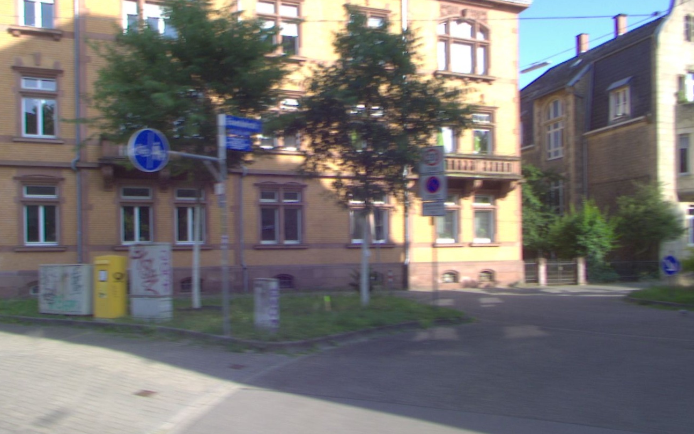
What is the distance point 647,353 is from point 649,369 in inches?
53.6

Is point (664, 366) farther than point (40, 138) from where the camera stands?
No

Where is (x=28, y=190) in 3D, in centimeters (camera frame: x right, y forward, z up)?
(-1135, 1796, 94)

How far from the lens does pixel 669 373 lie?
24.3 ft

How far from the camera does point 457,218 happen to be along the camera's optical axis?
24.6 metres

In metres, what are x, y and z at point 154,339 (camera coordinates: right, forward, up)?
(-3.16, 8.29, -1.92)

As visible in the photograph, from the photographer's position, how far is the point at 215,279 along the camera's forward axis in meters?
19.8

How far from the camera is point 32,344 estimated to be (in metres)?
7.83

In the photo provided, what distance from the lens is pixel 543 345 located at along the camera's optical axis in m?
9.29

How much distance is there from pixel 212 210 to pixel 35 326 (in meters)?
10.5

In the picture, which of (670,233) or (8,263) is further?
(670,233)

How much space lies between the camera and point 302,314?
11.5 metres

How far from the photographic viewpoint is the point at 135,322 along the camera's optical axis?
30.7ft

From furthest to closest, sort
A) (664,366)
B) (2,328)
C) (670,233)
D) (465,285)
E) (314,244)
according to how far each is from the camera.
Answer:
1. (670,233)
2. (465,285)
3. (314,244)
4. (2,328)
5. (664,366)

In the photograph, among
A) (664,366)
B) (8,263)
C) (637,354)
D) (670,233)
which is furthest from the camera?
(670,233)

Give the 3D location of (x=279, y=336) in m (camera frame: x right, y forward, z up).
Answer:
(-1.09, 8.31, -1.84)

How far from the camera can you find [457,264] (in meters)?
24.2

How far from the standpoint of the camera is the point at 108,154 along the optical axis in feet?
58.8

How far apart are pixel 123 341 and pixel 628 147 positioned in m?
30.9

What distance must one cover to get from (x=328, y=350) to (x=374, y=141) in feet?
19.5

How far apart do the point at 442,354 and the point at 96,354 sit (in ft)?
16.9

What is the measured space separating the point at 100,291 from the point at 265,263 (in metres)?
11.0

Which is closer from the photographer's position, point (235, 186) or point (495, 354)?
point (495, 354)
